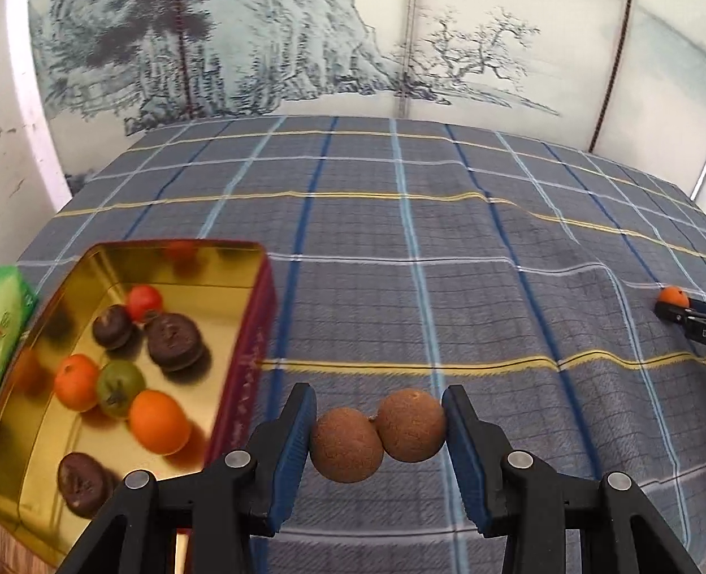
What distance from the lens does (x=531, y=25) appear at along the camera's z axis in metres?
0.520

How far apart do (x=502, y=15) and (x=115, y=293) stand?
2.710 feet

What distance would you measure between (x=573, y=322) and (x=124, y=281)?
1.311ft

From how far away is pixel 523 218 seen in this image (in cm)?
34.5

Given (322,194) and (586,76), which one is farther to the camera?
(586,76)

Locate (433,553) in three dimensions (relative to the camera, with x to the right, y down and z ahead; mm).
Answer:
(39, 139, 138)

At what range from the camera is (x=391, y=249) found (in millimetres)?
314

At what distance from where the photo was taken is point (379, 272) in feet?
0.956

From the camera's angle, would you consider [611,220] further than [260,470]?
Yes

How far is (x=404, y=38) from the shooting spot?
595 millimetres

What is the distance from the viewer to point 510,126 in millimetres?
695

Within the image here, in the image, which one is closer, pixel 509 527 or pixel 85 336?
pixel 509 527

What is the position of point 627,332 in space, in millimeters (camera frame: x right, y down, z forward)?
(249, 39, 242)

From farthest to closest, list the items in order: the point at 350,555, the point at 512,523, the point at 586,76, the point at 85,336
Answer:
the point at 586,76
the point at 85,336
the point at 350,555
the point at 512,523

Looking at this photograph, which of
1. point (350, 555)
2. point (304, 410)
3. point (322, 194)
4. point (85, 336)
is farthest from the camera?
point (322, 194)

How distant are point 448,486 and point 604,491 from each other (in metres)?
0.130

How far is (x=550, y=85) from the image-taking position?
0.605 meters

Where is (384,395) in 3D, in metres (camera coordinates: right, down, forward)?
(0.019, 0.068, 0.211)

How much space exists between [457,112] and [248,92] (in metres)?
0.473

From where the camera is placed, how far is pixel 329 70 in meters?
0.647

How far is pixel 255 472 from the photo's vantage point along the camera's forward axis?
71mm

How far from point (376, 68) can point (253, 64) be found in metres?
0.268

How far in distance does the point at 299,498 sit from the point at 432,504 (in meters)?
0.072
